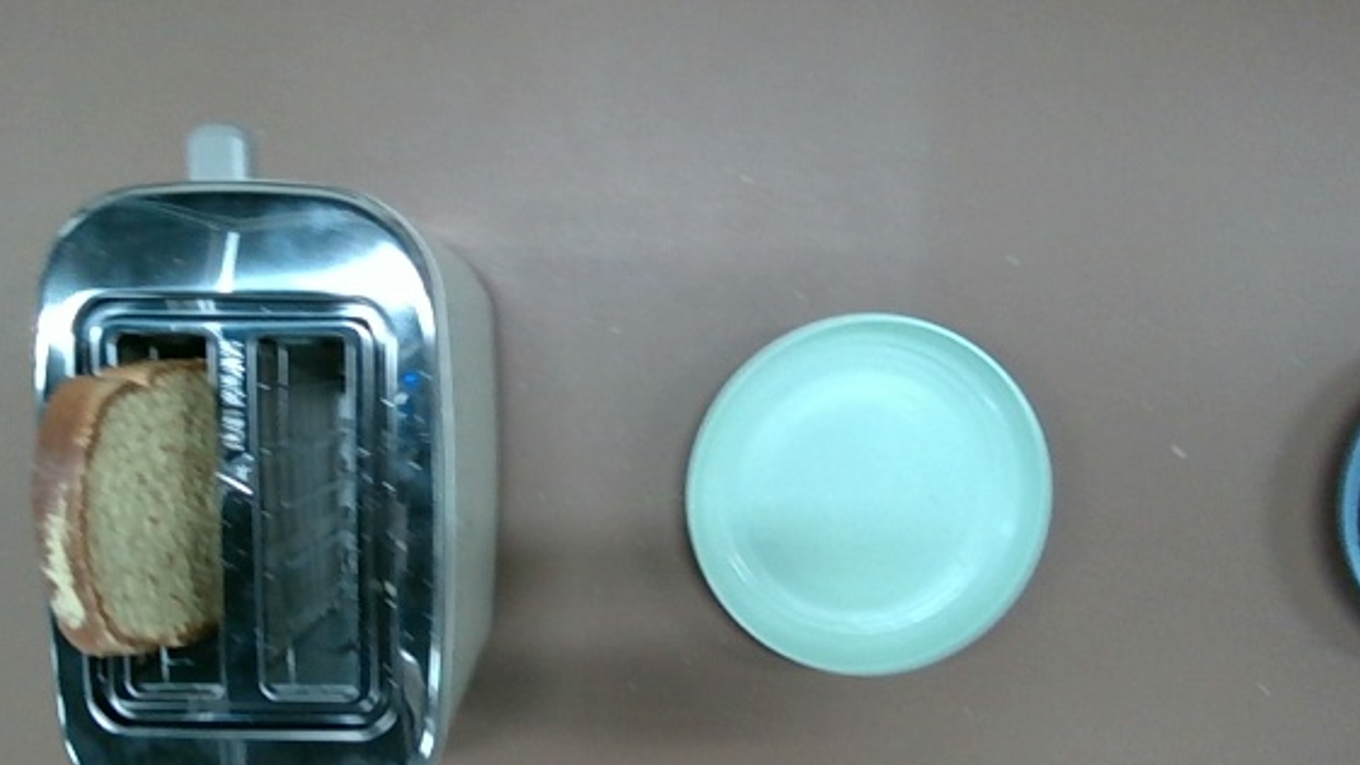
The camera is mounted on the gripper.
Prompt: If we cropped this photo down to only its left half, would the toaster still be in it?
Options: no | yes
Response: yes

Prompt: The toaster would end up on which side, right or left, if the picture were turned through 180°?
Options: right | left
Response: right

